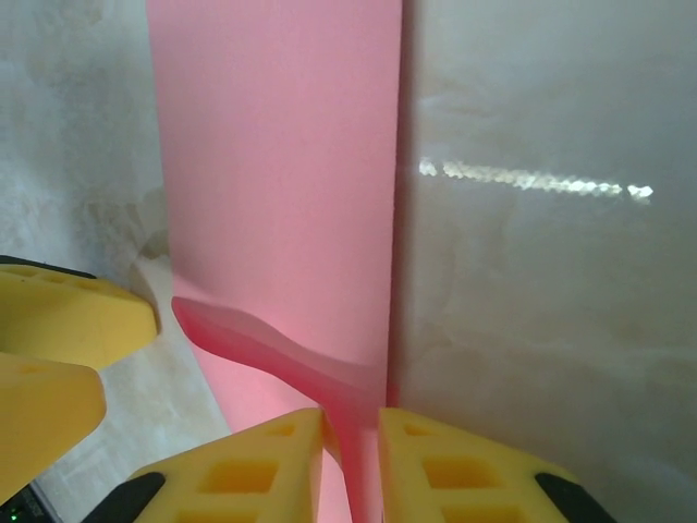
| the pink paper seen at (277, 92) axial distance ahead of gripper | 4 cm |
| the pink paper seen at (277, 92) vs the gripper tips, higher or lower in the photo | higher |
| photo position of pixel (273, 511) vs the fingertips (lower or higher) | lower |
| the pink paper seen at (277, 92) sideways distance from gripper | left by 2 cm |
